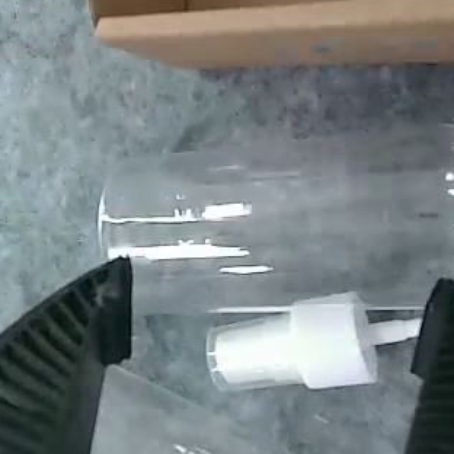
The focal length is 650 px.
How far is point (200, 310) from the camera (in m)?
0.20
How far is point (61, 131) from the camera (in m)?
0.22
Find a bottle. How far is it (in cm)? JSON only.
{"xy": [258, 227], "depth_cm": 18.8}
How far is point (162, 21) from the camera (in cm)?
13.8
